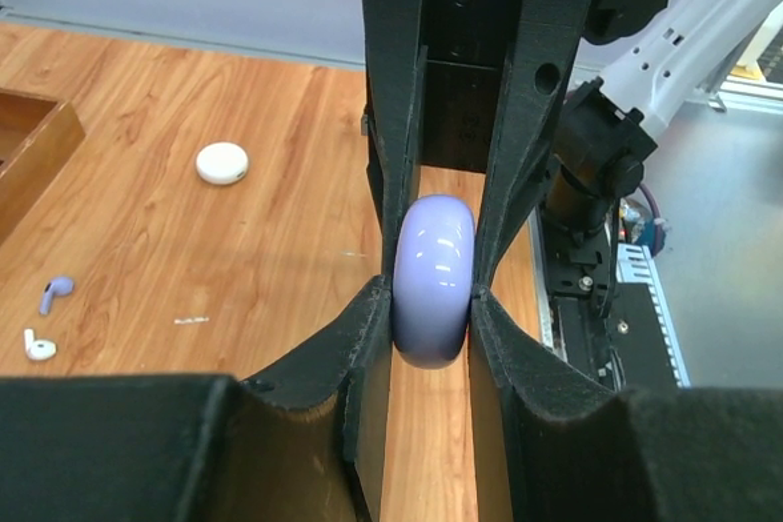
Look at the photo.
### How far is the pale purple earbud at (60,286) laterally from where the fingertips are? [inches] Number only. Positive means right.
-11.9

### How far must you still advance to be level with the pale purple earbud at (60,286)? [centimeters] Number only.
14.0

